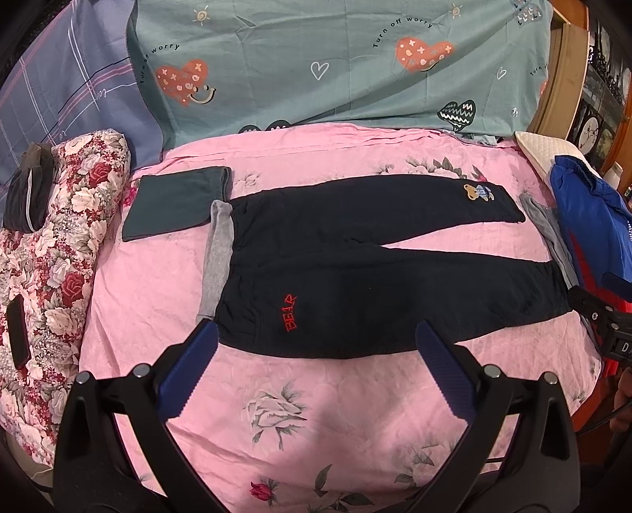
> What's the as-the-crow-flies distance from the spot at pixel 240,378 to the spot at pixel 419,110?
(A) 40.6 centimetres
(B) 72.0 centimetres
B
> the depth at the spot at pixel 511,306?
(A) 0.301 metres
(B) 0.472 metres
A
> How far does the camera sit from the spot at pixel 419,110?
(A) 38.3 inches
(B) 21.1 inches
B
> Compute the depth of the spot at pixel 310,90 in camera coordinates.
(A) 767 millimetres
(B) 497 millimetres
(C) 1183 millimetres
B
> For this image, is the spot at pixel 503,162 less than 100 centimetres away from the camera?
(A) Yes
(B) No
A
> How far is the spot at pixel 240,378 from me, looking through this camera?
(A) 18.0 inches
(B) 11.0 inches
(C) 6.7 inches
B
